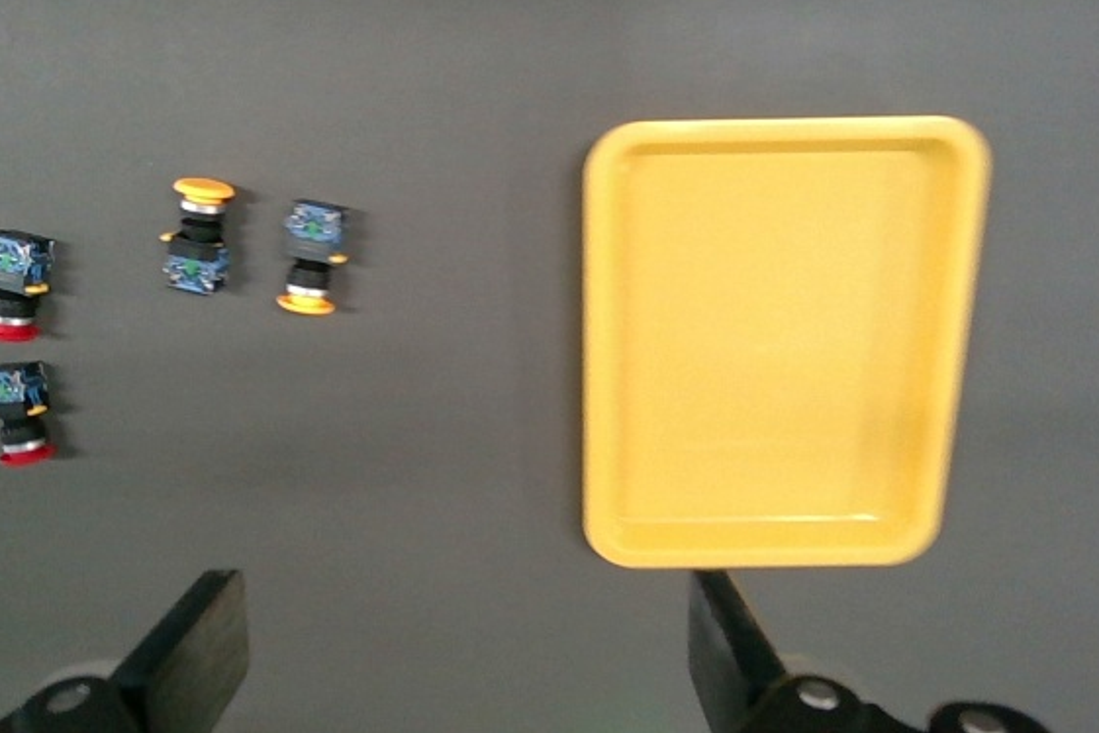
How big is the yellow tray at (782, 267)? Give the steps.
True size ≈ 27.0 cm
Edge pixels: (584, 342), (964, 342)
Apparent size = 964 − 584 = 380 px
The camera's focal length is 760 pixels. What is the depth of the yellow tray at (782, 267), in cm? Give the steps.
Distance from the camera = focal length × true size ÷ apparent size = 760 × 27.0 ÷ 380 = 54.0 cm
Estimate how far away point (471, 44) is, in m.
0.517
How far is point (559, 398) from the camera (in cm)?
58.3
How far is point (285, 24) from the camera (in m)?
0.518
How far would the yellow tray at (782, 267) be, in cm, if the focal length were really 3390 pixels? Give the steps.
Distance from the camera = focal length × true size ÷ apparent size = 3390 × 27.0 ÷ 380 = 240.9 cm
